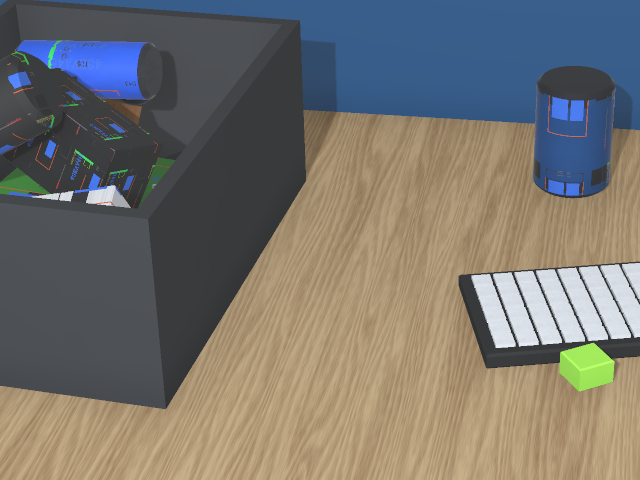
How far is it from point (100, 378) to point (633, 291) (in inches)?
17.96

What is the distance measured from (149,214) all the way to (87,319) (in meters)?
0.11

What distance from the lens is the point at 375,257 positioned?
143.6 cm

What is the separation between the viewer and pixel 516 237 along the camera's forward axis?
1460 millimetres

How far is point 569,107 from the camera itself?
1.47 metres

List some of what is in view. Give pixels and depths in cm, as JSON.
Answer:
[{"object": "can", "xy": [573, 131], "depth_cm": 148.5}]

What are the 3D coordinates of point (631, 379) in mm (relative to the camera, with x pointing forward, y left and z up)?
(1256, -248, -111)

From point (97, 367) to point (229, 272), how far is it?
6.78 inches

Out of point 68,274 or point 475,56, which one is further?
point 475,56

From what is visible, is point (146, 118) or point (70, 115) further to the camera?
point (146, 118)

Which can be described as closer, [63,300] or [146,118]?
[63,300]

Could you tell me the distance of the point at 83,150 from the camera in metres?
1.34

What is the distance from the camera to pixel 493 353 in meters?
1.27

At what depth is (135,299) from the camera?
1194 millimetres

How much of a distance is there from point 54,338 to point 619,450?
44.2 cm

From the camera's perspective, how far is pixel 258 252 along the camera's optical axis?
143.9cm

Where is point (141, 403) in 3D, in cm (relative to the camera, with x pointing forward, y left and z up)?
(124.3, 14.0, -12.9)

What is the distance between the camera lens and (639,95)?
5.356 feet
